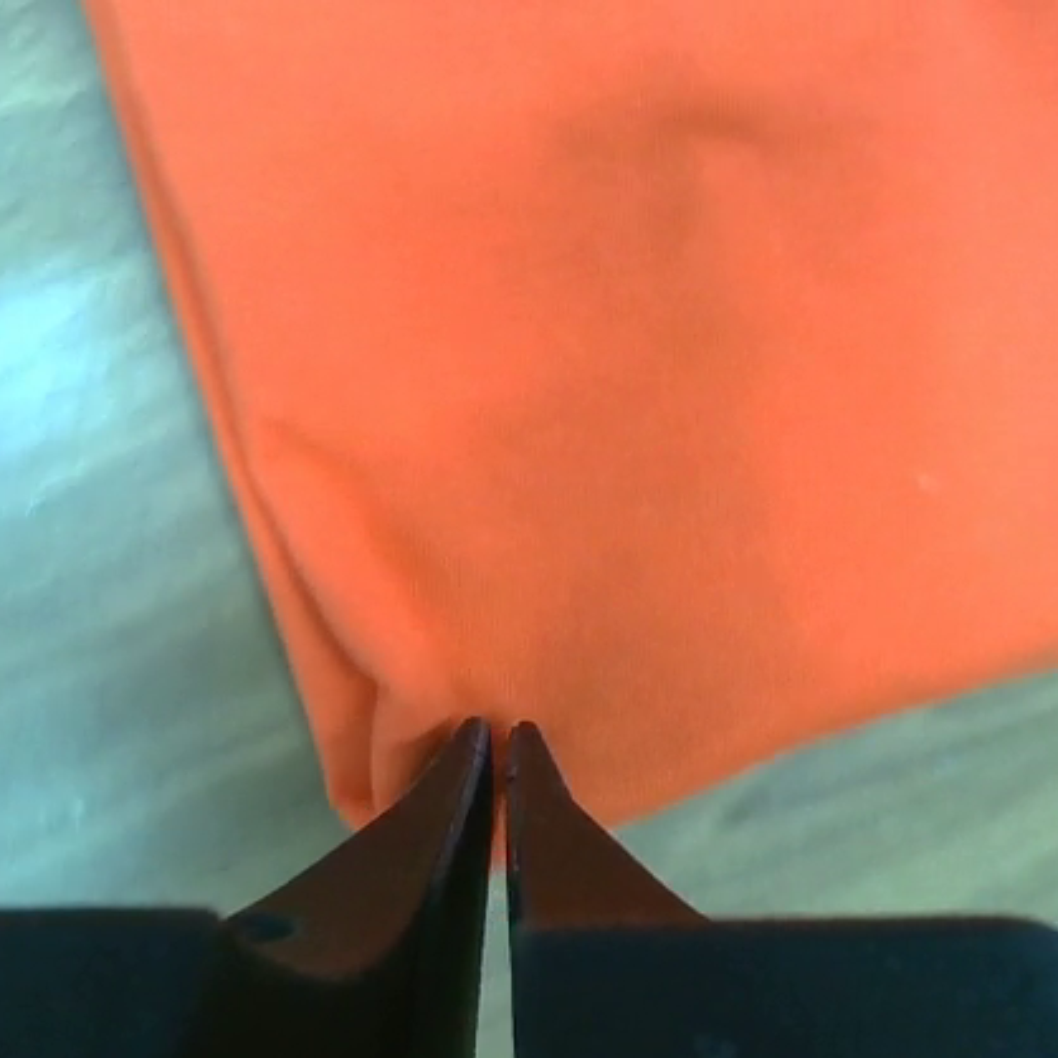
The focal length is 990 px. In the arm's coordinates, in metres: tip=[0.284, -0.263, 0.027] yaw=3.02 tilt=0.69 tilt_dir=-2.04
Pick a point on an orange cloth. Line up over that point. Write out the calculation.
Orange cloth: at (715, 380)
Where the gripper would land: (481, 723)
Offset right in the picture: about 0.037 m
Offset up in the picture: about 0.053 m
Picture right, in the arm's axes = (cos(yaw), sin(yaw)) = (cos(3.02), sin(3.02)) = (-0.993, 0.121)
Picture up, in the arm's axes = (-sin(yaw), cos(yaw)) = (-0.121, -0.993)
Move = offset right * picture right + offset up * picture up = 0.037 * (-0.993, 0.121) + 0.053 * (-0.121, -0.993) = (-0.043, -0.048) m
New position = tip + move = (0.284, -0.263) + (-0.043, -0.048) = (0.241, -0.311) m
Length of the move = sqrt((-0.043)^2 + (-0.048)^2) = 0.064 m
Already lined up (within 0.02 m)? 0.064 >= 0.02, so no
